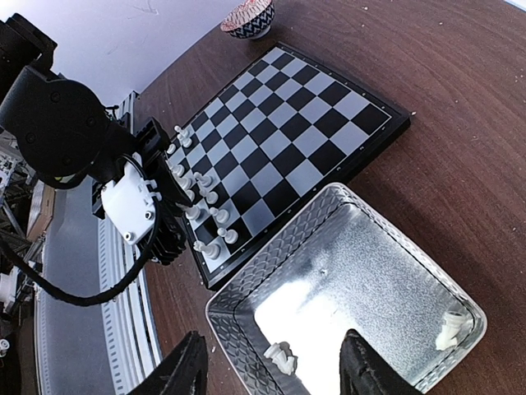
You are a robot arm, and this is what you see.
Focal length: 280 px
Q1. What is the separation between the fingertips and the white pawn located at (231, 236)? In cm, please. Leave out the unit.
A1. 20.8

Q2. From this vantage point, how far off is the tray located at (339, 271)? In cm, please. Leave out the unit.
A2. 24.0

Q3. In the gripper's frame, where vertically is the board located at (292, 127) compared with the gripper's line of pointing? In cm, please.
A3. up: 3.1

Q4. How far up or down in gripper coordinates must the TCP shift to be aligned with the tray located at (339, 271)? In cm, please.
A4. down: 7.2

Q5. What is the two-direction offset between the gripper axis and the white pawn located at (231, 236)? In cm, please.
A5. left: 4.1; down: 7.2

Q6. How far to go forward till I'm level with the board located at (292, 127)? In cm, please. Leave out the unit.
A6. 26.3

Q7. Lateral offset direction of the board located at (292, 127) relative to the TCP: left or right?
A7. right

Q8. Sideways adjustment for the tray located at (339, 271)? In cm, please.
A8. right: 6.3

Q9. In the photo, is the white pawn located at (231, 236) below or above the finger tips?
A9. above

